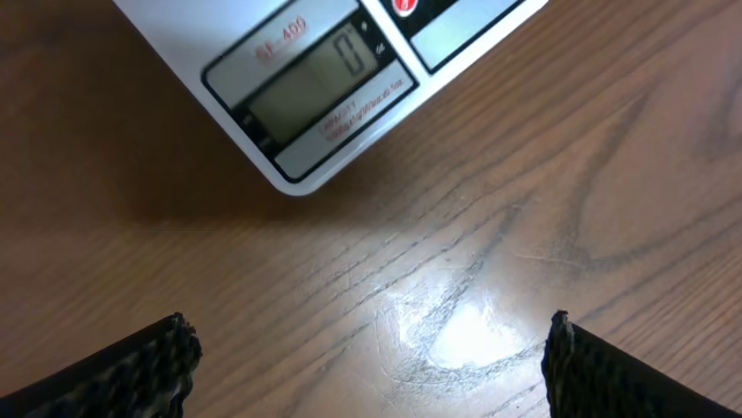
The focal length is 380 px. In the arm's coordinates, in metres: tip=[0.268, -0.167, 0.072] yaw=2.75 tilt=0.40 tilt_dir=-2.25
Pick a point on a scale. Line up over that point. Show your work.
Scale: pixel (307, 71)
Going straight down, the gripper lands at: (351, 268)
Offset right in the image ~ -0.018 m
Offset up in the image ~ 0.083 m
Image right, in the arm's axes = (cos(yaw), sin(yaw)) = (cos(2.75), sin(2.75)) = (-0.924, 0.382)
Image up, in the arm's axes = (-sin(yaw), cos(yaw)) = (-0.382, -0.924)
Move = offset right * image right + offset up * image up = -0.018 * (-0.924, 0.382) + 0.083 * (-0.382, -0.924) = (-0.015, -0.084) m
Target = tip + move = (0.268, -0.167) + (-0.015, -0.084) = (0.253, -0.251) m
Distance to move = sqrt((-0.015)**2 + (-0.084)**2) = 0.085 m
Lined up before the move (within 0.02 m)? 0.085 >= 0.02, so no
